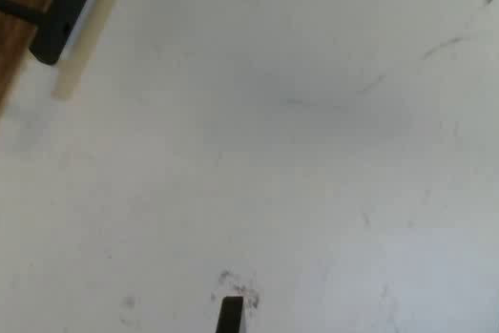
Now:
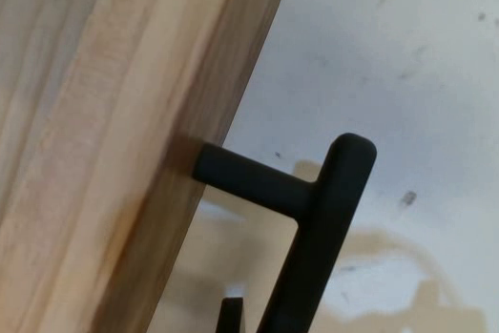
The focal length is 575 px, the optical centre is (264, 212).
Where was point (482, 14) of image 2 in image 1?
out of view
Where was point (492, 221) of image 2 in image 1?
out of view
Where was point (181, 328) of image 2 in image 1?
[360, 74]
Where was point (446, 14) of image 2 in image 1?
out of view
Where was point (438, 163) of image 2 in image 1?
out of view
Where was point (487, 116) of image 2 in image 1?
out of view
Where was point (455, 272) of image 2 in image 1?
out of view
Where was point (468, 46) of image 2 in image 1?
out of view
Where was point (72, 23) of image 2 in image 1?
out of view
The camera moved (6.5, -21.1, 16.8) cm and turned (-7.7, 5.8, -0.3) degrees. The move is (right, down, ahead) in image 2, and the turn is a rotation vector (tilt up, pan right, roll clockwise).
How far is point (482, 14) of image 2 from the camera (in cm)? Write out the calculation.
In image 1: out of view, so can't triangulate
Estimated depth: about 26.5 cm
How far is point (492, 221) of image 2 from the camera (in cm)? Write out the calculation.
In image 1: out of view, so can't triangulate
Estimated depth: about 25.7 cm
